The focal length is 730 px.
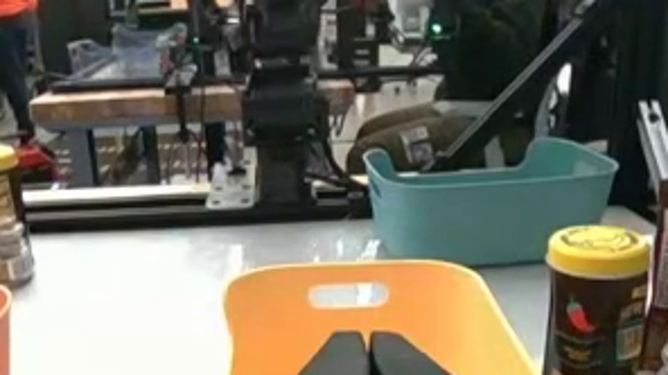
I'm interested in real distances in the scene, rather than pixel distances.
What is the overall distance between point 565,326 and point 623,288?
35mm

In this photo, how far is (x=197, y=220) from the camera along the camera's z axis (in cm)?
75.8

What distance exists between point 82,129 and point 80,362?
54.48 inches

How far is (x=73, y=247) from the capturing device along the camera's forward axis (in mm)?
702

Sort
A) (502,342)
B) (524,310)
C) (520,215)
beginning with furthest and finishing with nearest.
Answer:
(520,215)
(524,310)
(502,342)

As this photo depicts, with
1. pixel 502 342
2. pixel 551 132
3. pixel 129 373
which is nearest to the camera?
pixel 502 342

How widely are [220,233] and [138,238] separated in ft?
0.27

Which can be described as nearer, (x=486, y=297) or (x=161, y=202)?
(x=486, y=297)

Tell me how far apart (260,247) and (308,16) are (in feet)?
0.72

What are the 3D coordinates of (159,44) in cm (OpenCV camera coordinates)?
(-53.2, -43.2, 223.1)

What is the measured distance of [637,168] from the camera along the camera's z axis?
781 mm

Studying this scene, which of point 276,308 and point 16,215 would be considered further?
point 16,215

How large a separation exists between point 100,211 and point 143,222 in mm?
58

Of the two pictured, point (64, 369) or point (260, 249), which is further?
point (260, 249)

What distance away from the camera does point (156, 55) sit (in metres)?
2.21

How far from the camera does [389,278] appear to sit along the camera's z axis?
0.41m

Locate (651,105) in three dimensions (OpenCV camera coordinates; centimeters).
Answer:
(32.2, -8.3, 76.4)

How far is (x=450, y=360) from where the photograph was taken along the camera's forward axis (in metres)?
0.41

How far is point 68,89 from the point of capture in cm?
185.7

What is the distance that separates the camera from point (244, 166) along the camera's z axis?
0.89 metres

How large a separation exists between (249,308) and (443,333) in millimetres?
110

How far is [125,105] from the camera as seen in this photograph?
1.76 m

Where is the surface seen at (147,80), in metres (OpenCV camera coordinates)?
(-0.490, -0.279, 1.926)
